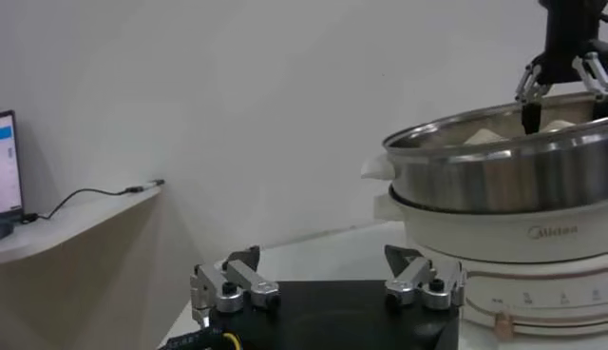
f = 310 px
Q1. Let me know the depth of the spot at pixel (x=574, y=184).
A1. It's about 26.7 cm away.

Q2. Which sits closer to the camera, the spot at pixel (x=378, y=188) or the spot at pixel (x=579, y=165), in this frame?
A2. Should be the spot at pixel (x=579, y=165).

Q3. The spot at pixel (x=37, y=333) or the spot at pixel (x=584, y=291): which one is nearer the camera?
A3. The closer one is the spot at pixel (x=584, y=291).

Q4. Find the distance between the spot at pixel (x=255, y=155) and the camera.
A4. The depth is 71.7 cm.

